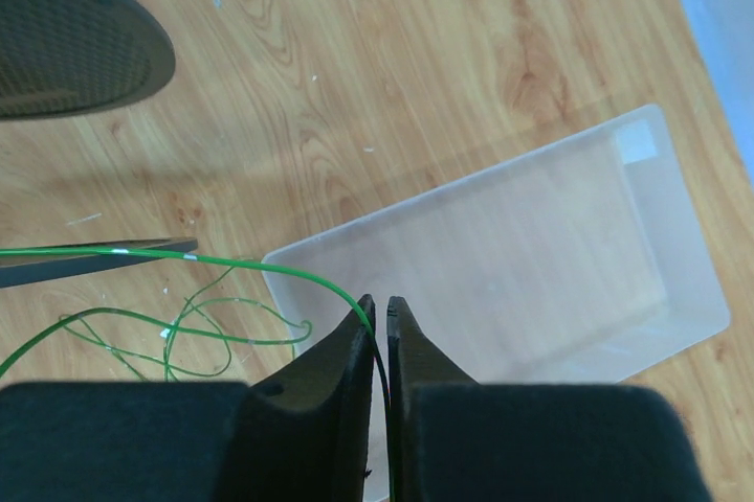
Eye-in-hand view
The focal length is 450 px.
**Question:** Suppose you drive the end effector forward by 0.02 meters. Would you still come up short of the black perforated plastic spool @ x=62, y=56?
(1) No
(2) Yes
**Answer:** (2)

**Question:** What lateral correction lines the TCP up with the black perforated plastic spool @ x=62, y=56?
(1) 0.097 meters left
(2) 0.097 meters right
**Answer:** (1)

